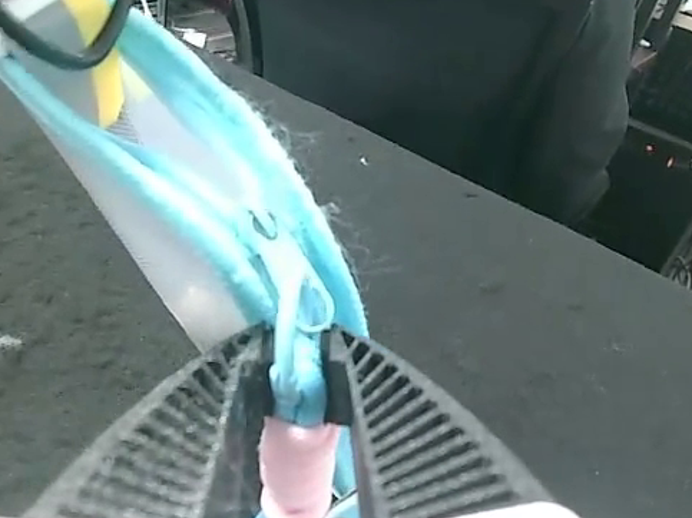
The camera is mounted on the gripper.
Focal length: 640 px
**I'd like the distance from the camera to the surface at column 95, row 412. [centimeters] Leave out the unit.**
28.5

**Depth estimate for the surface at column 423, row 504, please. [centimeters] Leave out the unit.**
8.3

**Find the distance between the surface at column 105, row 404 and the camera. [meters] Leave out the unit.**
0.289

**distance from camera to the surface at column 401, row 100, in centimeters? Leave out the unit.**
70.9

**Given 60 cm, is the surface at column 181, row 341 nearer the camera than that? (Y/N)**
Y.

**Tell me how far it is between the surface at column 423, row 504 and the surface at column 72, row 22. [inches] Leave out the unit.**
5.2

